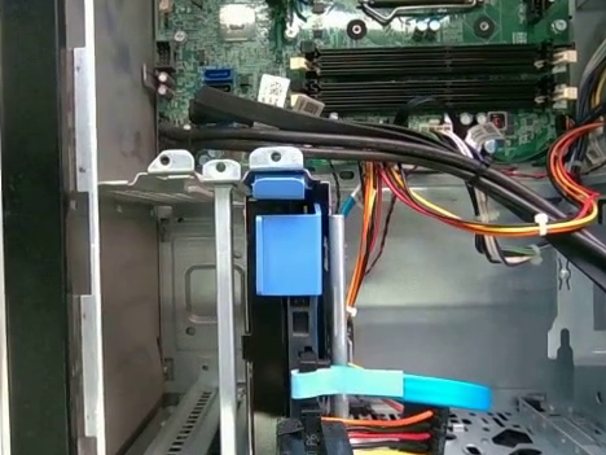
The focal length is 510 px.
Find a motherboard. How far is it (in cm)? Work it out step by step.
Pixel: (363, 17)
Edge pixels: (158, 41), (570, 41)
Size in the image = 570 − 158 = 412 px
Real size ≈ 24.3 cm
Distance from the camera = focal length × real size / size in the image = 510 × 24.3 / 412 = 30.1 cm
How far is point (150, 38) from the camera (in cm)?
29.9
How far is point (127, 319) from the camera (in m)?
0.249
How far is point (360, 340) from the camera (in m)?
0.321
